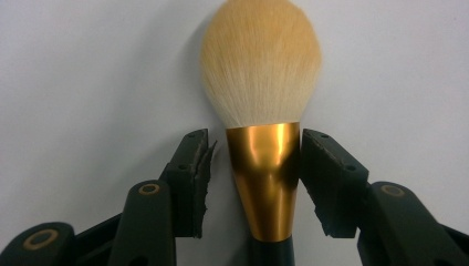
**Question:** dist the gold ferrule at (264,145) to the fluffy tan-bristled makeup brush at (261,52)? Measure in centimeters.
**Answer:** 3.3 cm.

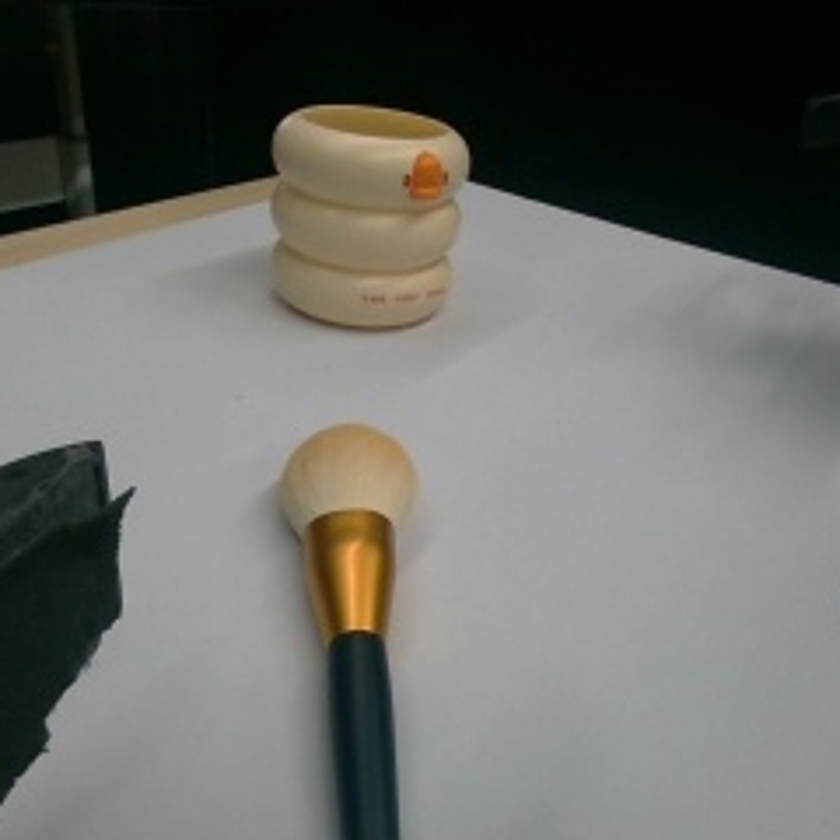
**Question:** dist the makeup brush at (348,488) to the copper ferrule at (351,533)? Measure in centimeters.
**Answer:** 1.9 cm.

